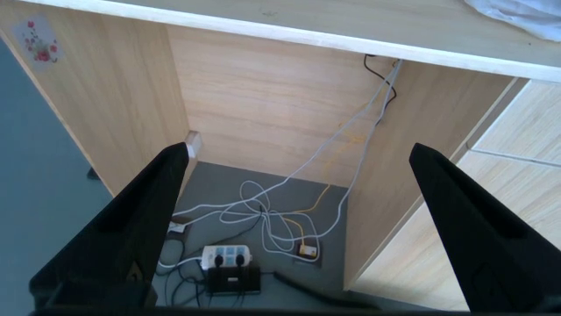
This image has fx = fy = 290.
### Tell me: the point at (x=450, y=51) or the power strip at (x=230, y=257), which is nearer the camera? Use a full sentence.
Comparing how far the point at (x=450, y=51) and the power strip at (x=230, y=257) are from the camera, the nearer is the point at (x=450, y=51).

### what depth is the point at (x=59, y=140) at
Use a full sentence.
The image puts the point at (x=59, y=140) at a depth of 133.3 cm.

### distance from camera to the point at (x=166, y=27)? Use a full sentence.
The camera sees the point at (x=166, y=27) at a depth of 89.5 cm.

### camera to the point at (x=148, y=117) longer than camera to the point at (x=25, y=261)?
nope

### How far from the camera would you say the point at (x=88, y=96) is? Use a full sentence.
Seen from the camera, the point at (x=88, y=96) lies at a depth of 63.0 cm.

### Estimate how far from the lens the point at (x=297, y=56) is. Use a full sentence.
Seen from the camera, the point at (x=297, y=56) lies at a depth of 90.8 cm.

### In three-dimensional space, how far apart are the point at (x=450, y=51) and the power strip at (x=230, y=257)? Use a full sentence.
The 3D distance between the point at (x=450, y=51) and the power strip at (x=230, y=257) comes to 100.1 cm.

